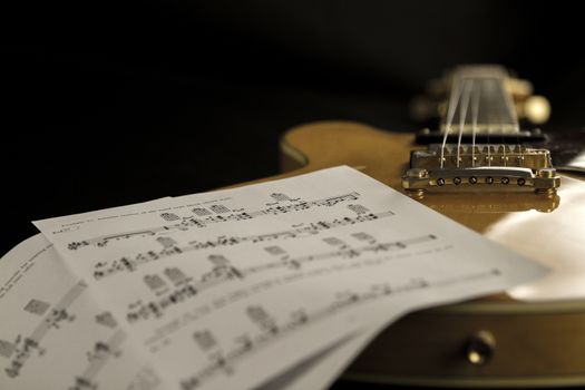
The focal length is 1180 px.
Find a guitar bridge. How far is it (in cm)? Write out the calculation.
Pixel: (480, 169)
Edges: (406, 172), (554, 169)
Size in the image = √((554 − 406)² + (172 − 169)²) = 148 px
True size ≈ 8.8 cm
Depth = focal length × true size / size in the image = 1180 × 8.8 / 148 = 70.2 cm
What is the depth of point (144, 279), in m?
0.579
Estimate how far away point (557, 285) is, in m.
0.567
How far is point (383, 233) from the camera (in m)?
0.619
